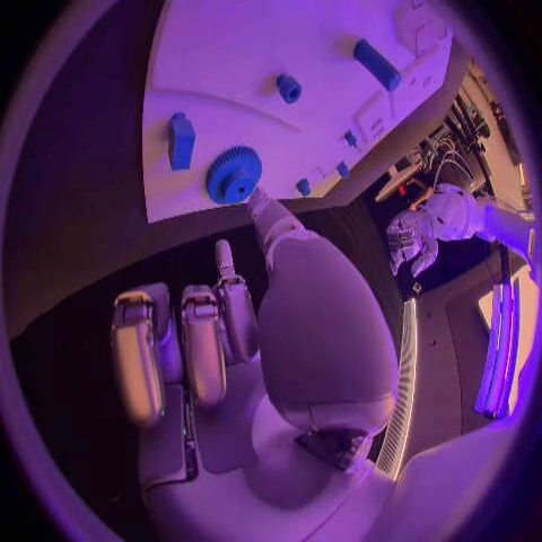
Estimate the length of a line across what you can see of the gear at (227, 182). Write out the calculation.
Real span ~ 5.7 cm
Edges: (211, 199), (256, 154)
Span in the image = sqrt((256 - 211)**2 + (199 - 154)**2) = 64 px
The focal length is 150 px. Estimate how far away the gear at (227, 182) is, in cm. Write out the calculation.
Distance from the camera = focal length * real span / span in the image = 150 * 5.7 / 64 = 13.4 cm
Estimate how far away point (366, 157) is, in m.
0.29
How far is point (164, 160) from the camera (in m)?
0.09
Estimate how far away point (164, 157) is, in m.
0.09
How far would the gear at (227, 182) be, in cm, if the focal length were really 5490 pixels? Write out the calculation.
Distance from the camera = focal length * real span / span in the image = 5490 * 5.7 / 64 = 489.0 cm
